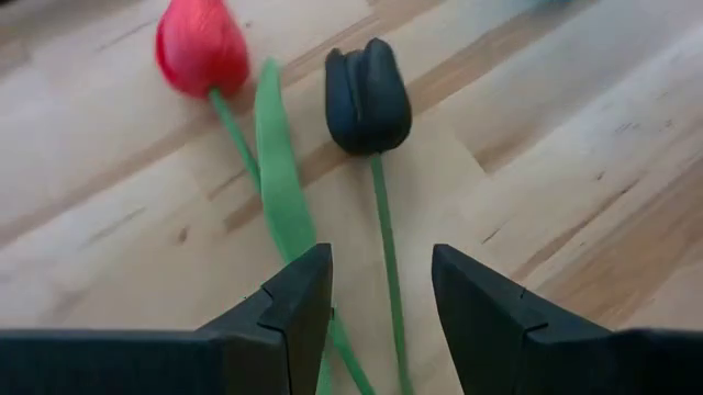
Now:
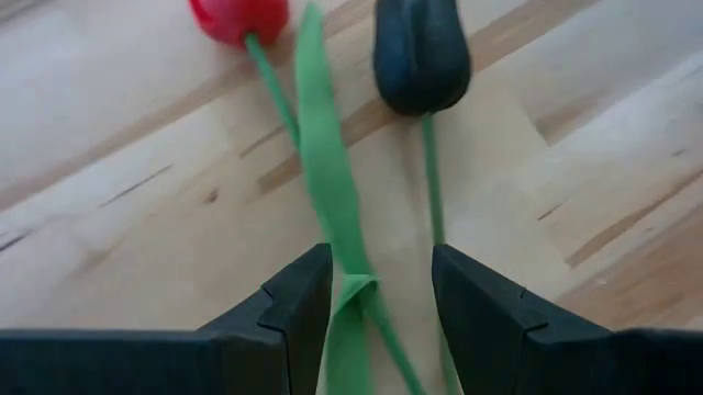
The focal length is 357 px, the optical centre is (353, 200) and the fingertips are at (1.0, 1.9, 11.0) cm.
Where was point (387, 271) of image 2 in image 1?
[344, 298]
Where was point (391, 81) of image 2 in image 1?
[341, 126]
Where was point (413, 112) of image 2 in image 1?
[363, 152]
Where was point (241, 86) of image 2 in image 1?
[206, 133]
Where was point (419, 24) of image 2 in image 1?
[361, 78]
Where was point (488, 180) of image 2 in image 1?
[435, 209]
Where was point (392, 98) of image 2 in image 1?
[343, 140]
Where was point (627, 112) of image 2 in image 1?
[556, 142]
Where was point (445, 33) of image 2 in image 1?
[381, 88]
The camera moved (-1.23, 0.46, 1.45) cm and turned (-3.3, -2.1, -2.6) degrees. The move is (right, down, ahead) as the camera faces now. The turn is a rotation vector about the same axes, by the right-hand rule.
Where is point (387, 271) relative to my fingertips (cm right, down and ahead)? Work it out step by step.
Match in image 1: (344, 298)
Lens distortion: small
Corrected for the turn = (344, 298) rotated by (3.3, 2.1, 2.6) degrees = (353, 276)
Parallax in x = 353 − 387 = -34 px
Pixels from centre = 353 − 353 = 0 px
Depth = (focal length × move right − pixels from centre × move ahead) / parallax = (357 × (-1.23) − 0 × 1.45) / (-34) = (-439.11 − 0) / (-34) = -439.11 / (-34) = 12.9 cm
Right of the camera = (x − centre x) × depth / focal length = (387 − 353) × 12.9 / 357 = 1.2 cm
Down from the camera = (y − centre y) × depth / focal length = (271 − 200) × 12.9 / 357 = 2.6 cm
From the fingertips = (right, down, depth) − fingertips = (1.2, 2.6, 12.9) − (1.0, 1.9, 11.0) = (0.2, 0.7, 1.9) cm
Between the fingers? no
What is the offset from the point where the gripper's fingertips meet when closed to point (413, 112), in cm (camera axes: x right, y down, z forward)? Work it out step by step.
Match in image 1: (363, 152)
Lens distortion: small
Corrected for the turn = (363, 152) rotated by (3.3, 2.1, 2.6) degrees = (379, 132)
Parallax in x = 379 − 413 = -34 px
Pixels from centre = 379 − 353 = 26 px
Depth = (focal length × move right − pixels from centre × move ahead) / parallax = (357 × (-1.23) − 26 × 1.45) / (-34) = (-439.11 − 37.7) / (-34) = -476.81 / (-34) = 14.0 cm
Right of the camera = (x − centre x) × depth / focal length = (413 − 353) × 14.0 / 357 = 2.4 cm
Down from the camera = (y − centre y) × depth / focal length = (112 − 200) × 14.0 / 357 = -3.5 cm
From the fingertips = (right, down, depth) − fingertips = (2.4, -3.5, 14.0) − (1.0, 1.9, 11.0) = (1.4, -5.4, 3.0) cm
Between the fingers? no
